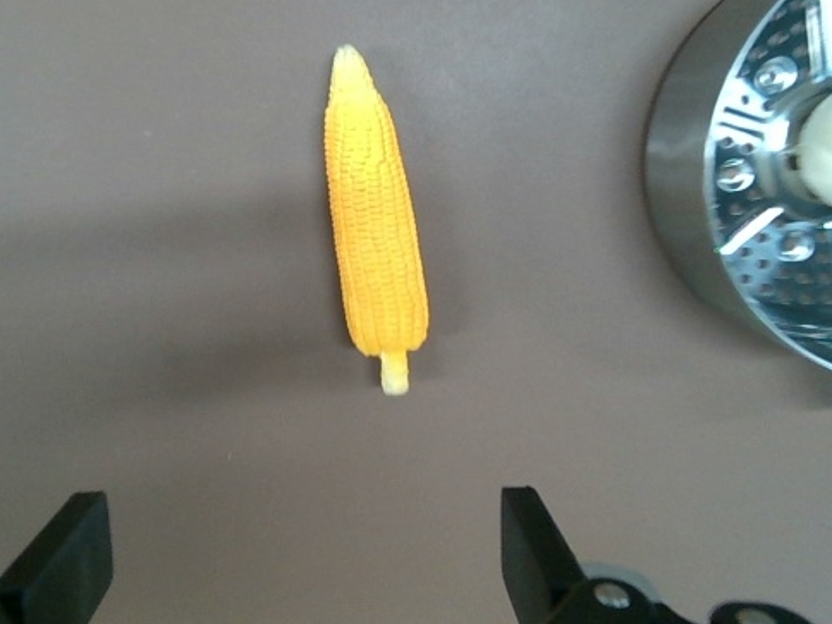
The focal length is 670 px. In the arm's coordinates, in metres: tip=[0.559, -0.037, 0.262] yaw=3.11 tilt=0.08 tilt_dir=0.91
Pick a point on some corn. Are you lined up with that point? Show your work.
Corn: at (384, 287)
Spot straight below the gripper: (346, 291)
Error right in the image ~ 0.021 m
Error up in the image ~ 0.004 m
Image right, in the arm's axes = (cos(yaw), sin(yaw)) = (cos(3.11), sin(3.11)) = (-1.000, 0.032)
Image up, in the arm's axes = (-sin(yaw), cos(yaw)) = (-0.032, -1.000)
Move = error right * image right + error up * image up = 0.021 * (-1.000, 0.032) + 0.004 * (-0.032, -1.000) = (-0.021, -0.003) m
Target = tip + move = (0.559, -0.037) + (-0.021, -0.003) = (0.538, -0.040) m
Distance to move = sqrt((-0.021)**2 + (-0.003)**2) = 0.021 m
Lined up (within 0.02 m)? 0.021 >= 0.02, so no
